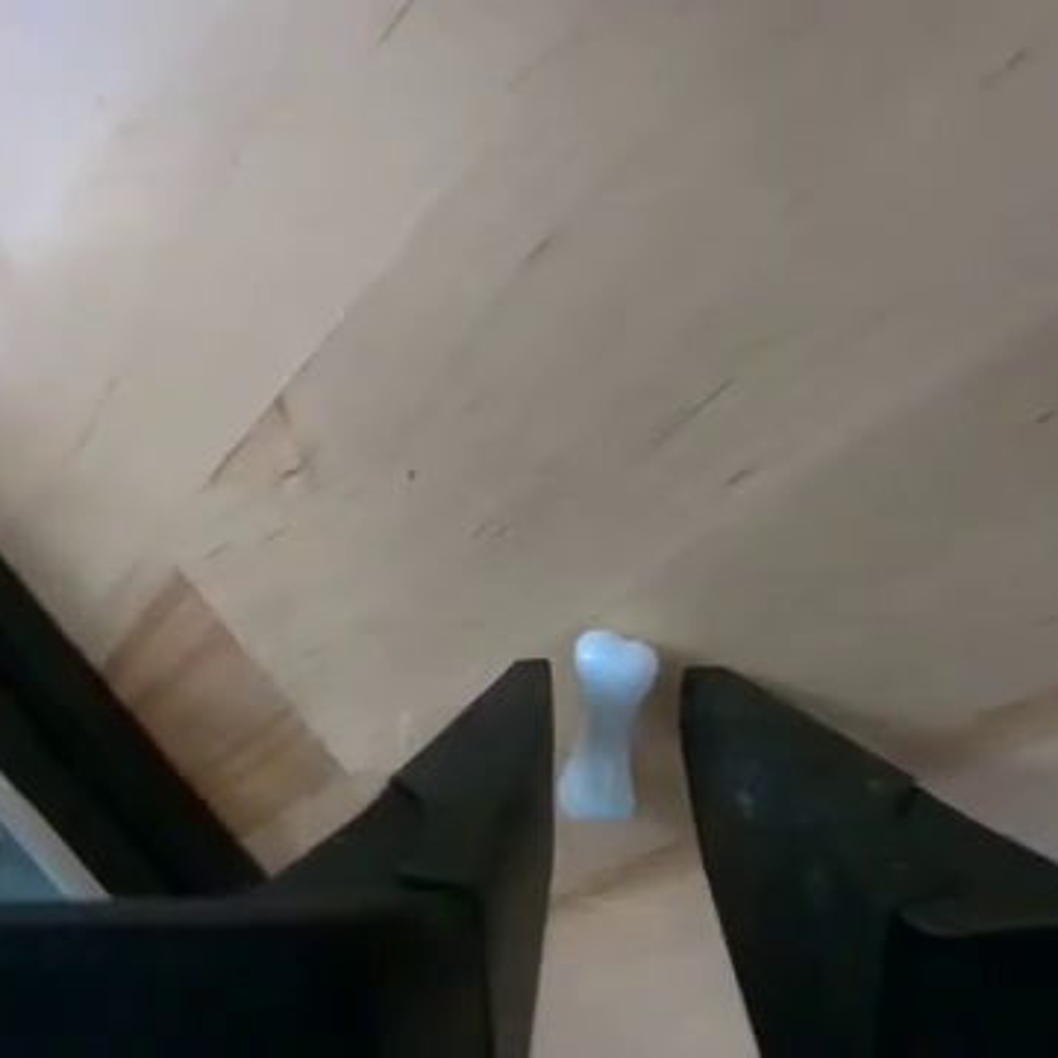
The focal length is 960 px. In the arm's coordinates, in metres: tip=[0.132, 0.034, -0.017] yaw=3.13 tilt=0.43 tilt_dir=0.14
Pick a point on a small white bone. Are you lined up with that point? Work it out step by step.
Small white bone: pixel (601, 727)
Spot straight below the gripper: (628, 703)
Error right in the image ≈ -0.004 m
Error up in the image ≈ -0.004 m
Image right, in the arm's axes = (cos(yaw), sin(yaw)) = (cos(3.13), sin(3.13)) = (-1.000, 0.012)
Image up, in the arm's axes = (-sin(yaw), cos(yaw)) = (-0.012, -1.000)
Move = error right · image right + error up · image up = -0.004 · (-1.000, 0.012) + (-0.004) · (-0.012, -1.000) = (0.004, 0.004) m
Goal = tip + move = (0.132, 0.034) + (0.004, 0.004) = (0.136, 0.038) m
Length of the move = √(0.004² + 0.004²) = 0.006 m
Lined up (within 0.02 m)? 0.006 < 0.02, so yes
